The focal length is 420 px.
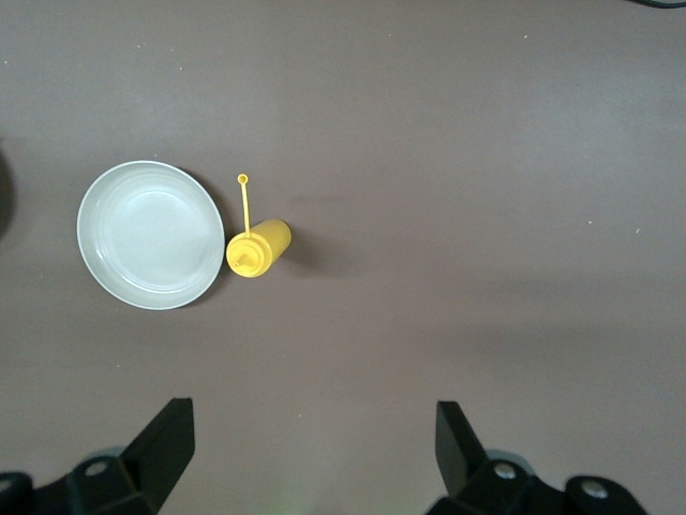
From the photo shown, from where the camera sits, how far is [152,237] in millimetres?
561

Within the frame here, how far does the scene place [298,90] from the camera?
521 mm

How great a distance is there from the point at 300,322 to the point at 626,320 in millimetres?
448

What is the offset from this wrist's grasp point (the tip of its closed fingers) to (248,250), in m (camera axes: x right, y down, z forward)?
(-0.086, -0.068, 0.247)

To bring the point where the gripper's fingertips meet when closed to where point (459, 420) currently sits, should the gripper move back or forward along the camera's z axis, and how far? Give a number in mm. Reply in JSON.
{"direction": "back", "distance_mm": 33}

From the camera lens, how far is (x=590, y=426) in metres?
0.596

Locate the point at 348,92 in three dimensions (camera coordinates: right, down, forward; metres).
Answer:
(0.004, -0.209, 0.519)

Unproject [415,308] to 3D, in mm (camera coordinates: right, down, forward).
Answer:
(96, 68, 571)

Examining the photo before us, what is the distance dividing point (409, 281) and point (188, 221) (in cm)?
30.9

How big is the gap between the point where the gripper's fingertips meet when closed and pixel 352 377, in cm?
44.5

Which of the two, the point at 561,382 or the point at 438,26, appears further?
the point at 561,382

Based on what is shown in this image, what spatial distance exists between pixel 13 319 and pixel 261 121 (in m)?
0.464

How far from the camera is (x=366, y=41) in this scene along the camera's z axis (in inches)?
19.91

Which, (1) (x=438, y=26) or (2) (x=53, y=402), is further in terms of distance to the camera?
(2) (x=53, y=402)

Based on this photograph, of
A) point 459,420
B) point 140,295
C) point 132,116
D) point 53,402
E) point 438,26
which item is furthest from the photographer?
point 53,402

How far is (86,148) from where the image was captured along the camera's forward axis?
547 millimetres

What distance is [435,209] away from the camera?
0.543 metres

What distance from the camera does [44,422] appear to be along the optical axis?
631 millimetres

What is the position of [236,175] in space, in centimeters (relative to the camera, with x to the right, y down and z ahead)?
(-14.4, -11.0, 54.5)

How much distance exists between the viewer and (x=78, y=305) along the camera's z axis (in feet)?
1.940

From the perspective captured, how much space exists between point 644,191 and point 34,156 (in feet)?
2.637

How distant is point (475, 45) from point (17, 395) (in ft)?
2.669

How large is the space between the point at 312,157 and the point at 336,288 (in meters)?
0.177

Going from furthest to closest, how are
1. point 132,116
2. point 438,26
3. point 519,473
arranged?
point 132,116 → point 438,26 → point 519,473

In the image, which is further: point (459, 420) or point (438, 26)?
point (438, 26)

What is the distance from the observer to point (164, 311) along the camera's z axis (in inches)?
23.16

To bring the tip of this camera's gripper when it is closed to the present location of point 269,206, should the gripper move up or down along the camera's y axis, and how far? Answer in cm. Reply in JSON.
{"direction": "up", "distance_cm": 13.0}
